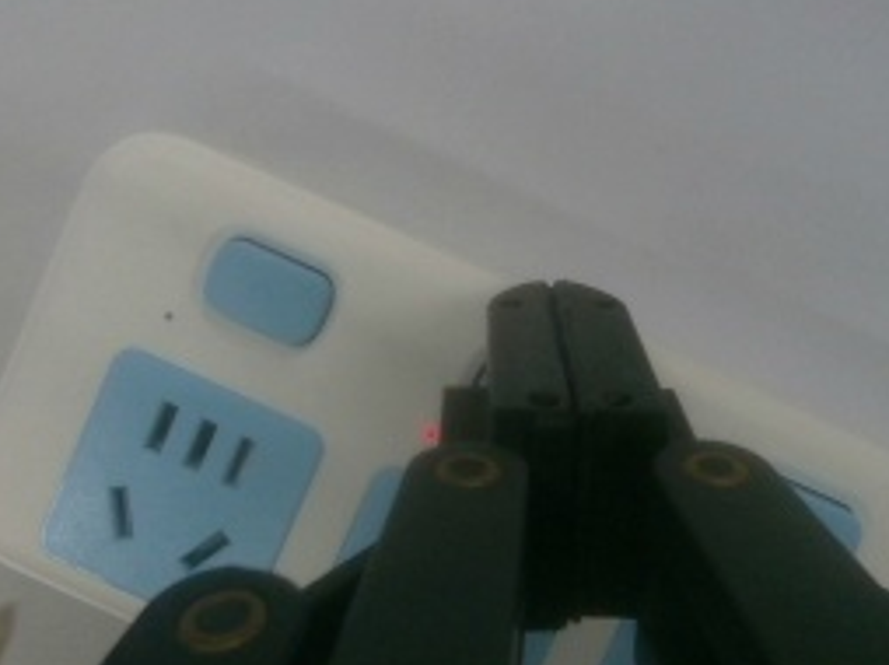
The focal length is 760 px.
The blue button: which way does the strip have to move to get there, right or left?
right

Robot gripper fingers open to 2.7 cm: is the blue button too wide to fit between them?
no

